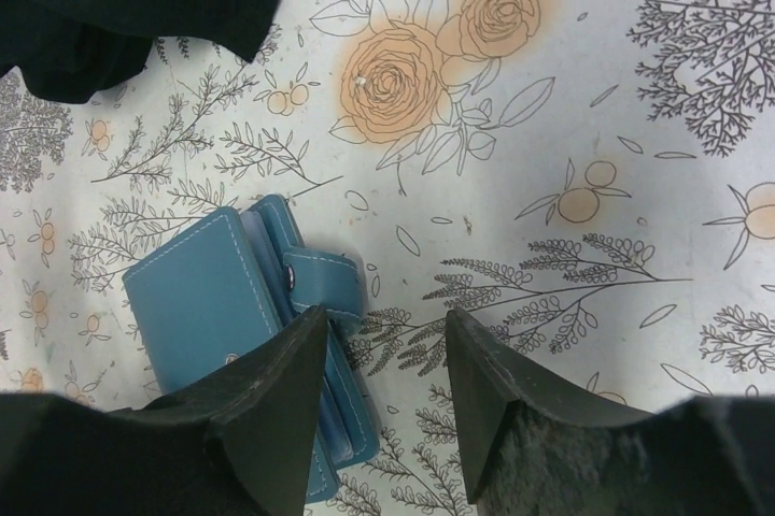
Do we move right or left to line up with the black cloth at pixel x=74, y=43? Left.
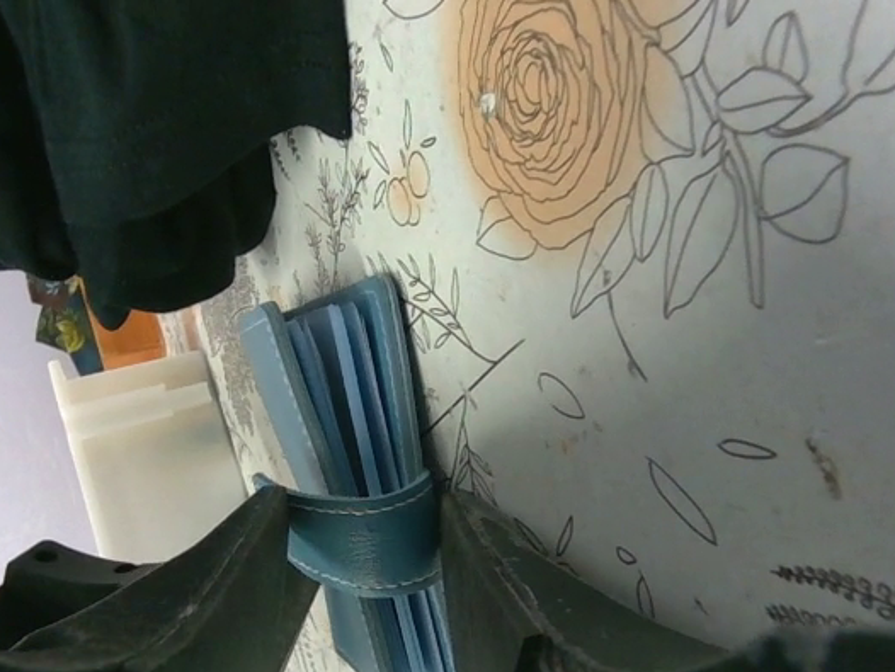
Do we move right or left to line up with the black cloth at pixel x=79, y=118? Left.
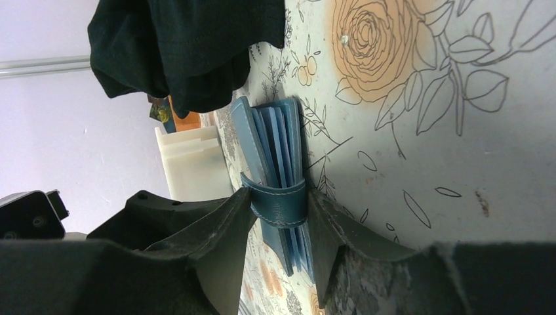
Do we move right or left to line up with the black cloth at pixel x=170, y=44? Left.
